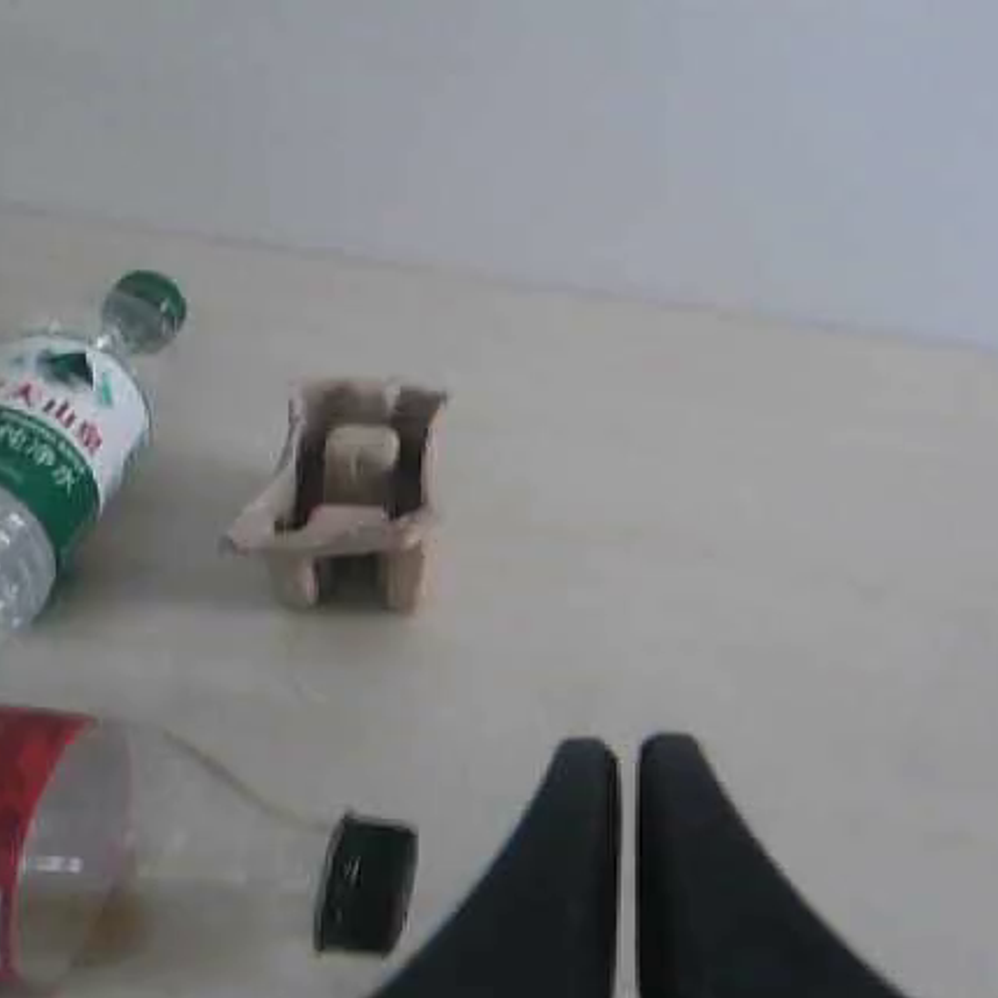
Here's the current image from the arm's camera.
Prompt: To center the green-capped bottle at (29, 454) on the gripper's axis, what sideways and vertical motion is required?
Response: left by 19.6 cm, then down by 4.3 cm

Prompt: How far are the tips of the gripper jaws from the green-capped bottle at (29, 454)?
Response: roughly 33.0 cm

